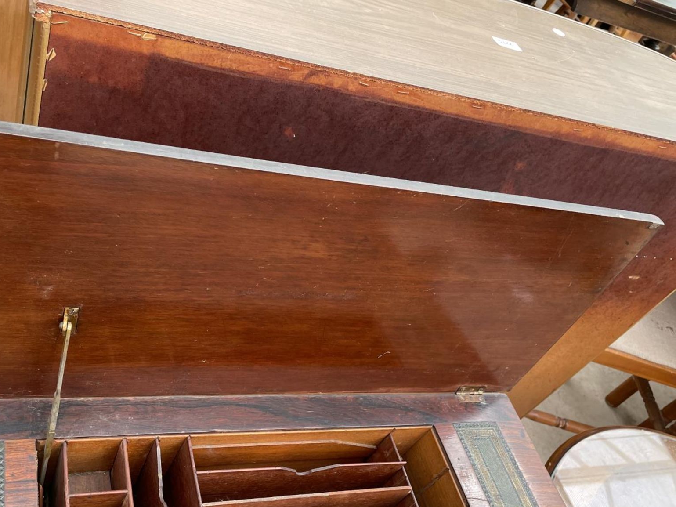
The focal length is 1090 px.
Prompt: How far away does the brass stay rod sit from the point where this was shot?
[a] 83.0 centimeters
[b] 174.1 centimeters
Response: [a] 83.0 centimeters

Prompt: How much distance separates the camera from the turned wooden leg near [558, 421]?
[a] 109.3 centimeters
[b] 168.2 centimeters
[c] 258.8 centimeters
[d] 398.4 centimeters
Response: [b] 168.2 centimeters

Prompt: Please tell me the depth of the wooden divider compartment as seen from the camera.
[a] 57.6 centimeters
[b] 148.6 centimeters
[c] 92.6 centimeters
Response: [c] 92.6 centimeters

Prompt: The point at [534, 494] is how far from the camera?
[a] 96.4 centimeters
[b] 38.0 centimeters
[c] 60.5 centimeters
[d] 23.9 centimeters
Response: [a] 96.4 centimeters

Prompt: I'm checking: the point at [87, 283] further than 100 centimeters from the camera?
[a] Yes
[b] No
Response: [b] No

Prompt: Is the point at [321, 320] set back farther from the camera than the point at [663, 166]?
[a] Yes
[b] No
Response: [b] No

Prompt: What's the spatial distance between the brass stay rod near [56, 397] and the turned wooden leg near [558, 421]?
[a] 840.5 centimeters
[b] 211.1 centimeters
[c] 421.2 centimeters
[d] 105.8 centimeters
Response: [d] 105.8 centimeters

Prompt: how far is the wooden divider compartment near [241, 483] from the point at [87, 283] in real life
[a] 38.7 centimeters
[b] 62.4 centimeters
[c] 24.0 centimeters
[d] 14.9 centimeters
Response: [c] 24.0 centimeters

